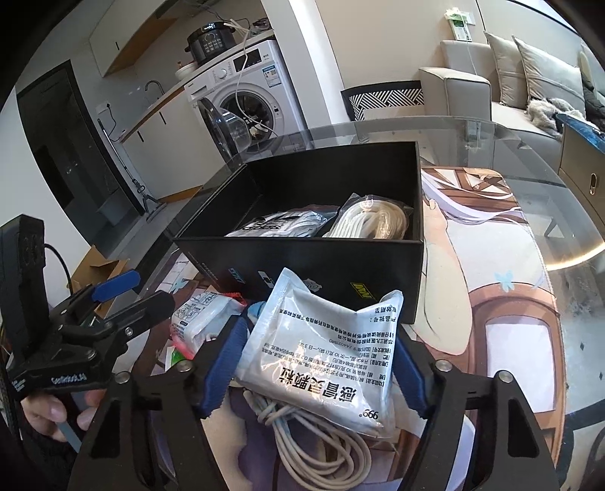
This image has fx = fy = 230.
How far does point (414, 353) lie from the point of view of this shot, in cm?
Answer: The camera is 8 cm from point (414, 353).
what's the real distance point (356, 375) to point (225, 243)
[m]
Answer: approx 0.11 m
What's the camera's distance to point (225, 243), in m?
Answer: It's about 0.14 m away.
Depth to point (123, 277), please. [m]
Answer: About 0.17 m.
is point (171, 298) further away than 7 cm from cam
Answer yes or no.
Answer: yes
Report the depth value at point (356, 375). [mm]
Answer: 90 mm, roughly.
